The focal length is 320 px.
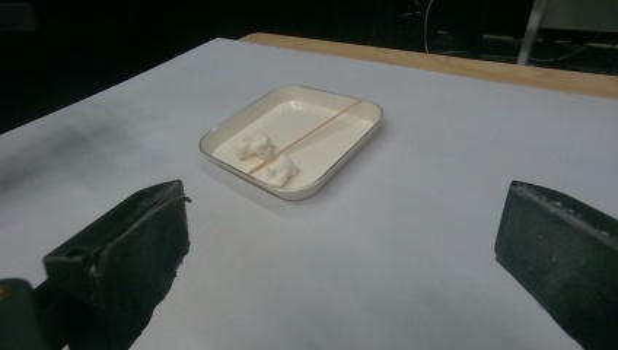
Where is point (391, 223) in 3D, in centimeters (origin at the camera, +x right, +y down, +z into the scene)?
(6.1, 3.6, 23.4)

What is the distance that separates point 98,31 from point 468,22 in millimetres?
1579

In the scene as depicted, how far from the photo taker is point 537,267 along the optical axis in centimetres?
7.5

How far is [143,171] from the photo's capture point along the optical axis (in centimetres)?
33.5

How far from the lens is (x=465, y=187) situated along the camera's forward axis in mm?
249

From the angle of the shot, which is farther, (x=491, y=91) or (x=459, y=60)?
(x=459, y=60)

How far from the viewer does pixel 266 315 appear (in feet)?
0.64

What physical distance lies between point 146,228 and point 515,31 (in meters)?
1.95

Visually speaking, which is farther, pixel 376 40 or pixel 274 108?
pixel 376 40

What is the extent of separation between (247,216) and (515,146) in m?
0.24

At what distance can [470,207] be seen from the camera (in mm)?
234

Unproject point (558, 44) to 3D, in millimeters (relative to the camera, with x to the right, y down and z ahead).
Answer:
(1298, -675, 1630)

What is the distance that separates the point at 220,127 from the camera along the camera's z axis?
0.34 metres

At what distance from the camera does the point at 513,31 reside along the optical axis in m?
1.55

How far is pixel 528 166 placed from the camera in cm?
25.5

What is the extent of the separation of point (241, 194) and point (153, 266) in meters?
0.21

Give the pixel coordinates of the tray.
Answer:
(343,149)
